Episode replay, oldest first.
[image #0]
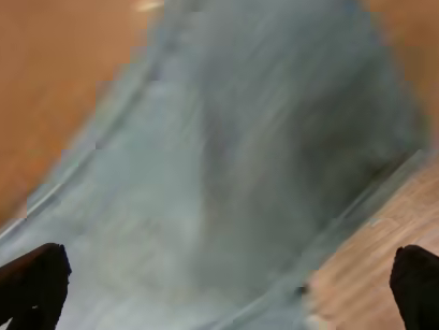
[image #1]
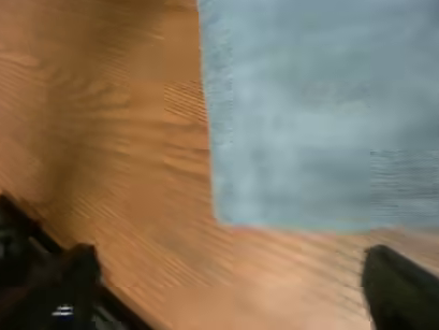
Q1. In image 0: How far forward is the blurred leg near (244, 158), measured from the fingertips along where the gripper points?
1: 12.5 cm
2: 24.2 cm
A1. 1

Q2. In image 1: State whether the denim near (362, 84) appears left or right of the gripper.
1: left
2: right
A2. 2

